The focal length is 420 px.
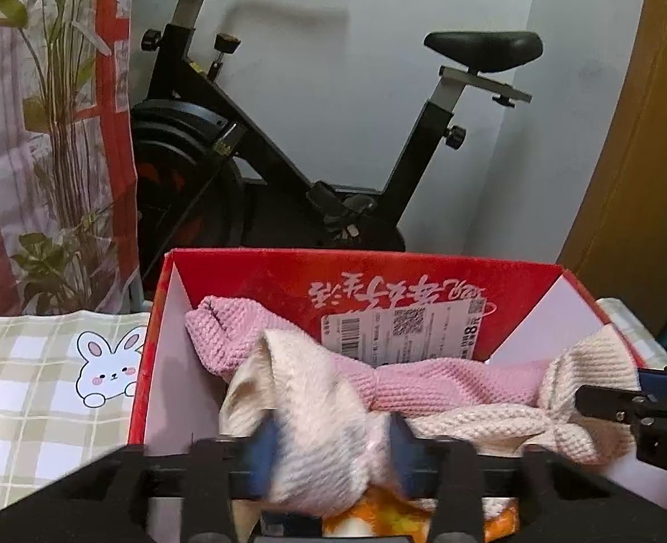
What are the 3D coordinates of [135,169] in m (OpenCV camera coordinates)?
(-0.426, -0.231, 0.819)

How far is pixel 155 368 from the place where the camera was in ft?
0.586

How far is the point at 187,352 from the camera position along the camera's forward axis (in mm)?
233

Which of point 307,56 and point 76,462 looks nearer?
point 76,462

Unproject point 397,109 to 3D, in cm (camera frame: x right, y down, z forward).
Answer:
(17.6, -45.7, 110.2)

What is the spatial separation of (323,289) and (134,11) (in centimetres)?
97.2

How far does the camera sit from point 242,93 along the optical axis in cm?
108.9

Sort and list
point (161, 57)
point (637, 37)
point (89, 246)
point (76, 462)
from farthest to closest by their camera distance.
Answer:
point (161, 57)
point (89, 246)
point (637, 37)
point (76, 462)

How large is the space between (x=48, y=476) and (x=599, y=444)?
1.213 feet

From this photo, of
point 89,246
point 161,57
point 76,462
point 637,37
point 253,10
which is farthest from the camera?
point 253,10

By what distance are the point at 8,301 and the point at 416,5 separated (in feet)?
3.704

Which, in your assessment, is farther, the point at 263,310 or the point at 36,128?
the point at 36,128

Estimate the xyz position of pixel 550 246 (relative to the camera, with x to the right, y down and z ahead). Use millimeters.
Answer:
(456, -63, 796)

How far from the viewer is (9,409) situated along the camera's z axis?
0.256m

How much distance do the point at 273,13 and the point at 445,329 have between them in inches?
40.42

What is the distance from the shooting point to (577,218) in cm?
65.1

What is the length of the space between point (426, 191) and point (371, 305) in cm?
100.8

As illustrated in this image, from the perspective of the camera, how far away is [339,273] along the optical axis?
0.911 ft

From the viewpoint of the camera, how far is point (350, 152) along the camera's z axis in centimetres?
117.2

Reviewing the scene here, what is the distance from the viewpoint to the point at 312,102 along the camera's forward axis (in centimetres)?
109.9

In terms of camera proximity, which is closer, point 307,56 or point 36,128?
point 36,128

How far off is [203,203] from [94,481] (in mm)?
955

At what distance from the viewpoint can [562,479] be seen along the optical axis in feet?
0.249
